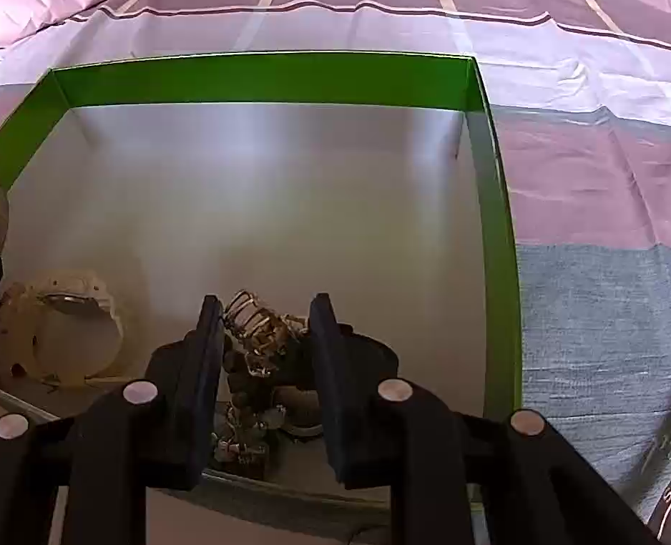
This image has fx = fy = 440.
**Question:** What's the distance from my viewpoint to the white watch at pixel column 76, row 332 in centimeters? Format: JSON
**Answer:** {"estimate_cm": 20.8}

**Question:** What's the z-distance of the spot at pixel column 116, row 374 from the camera in centimeters? Format: JSON
**Answer:** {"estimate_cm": 19.7}

**Question:** Depth reading at the spot at pixel column 124, row 507 in centimeters? Format: JSON
**Answer:** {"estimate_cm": 5.4}

**Question:** In terms of depth, which comes first from the camera: the spot at pixel column 144, row 458 or the spot at pixel column 438, row 194? Format: JSON
**Answer:** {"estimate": "spot at pixel column 144, row 458"}

